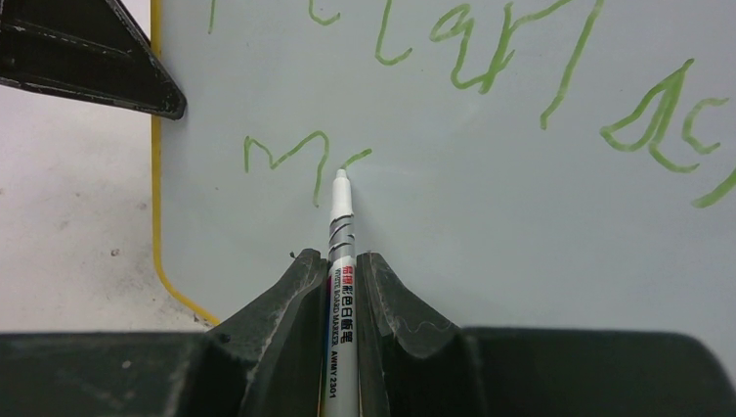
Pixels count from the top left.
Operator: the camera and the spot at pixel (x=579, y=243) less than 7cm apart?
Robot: no
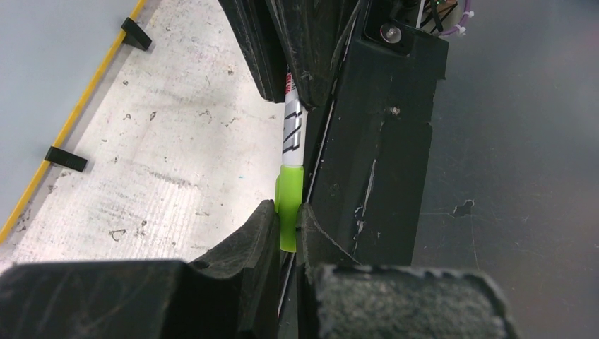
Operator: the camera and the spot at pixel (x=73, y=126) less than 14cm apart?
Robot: no
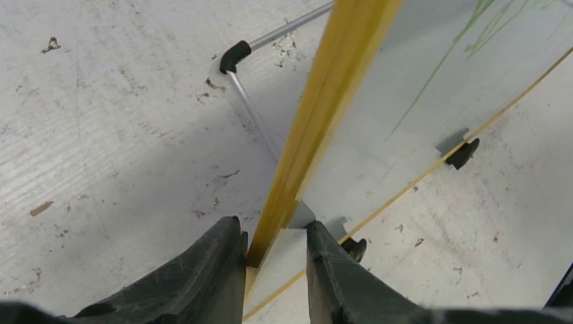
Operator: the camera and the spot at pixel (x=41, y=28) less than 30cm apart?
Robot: yes
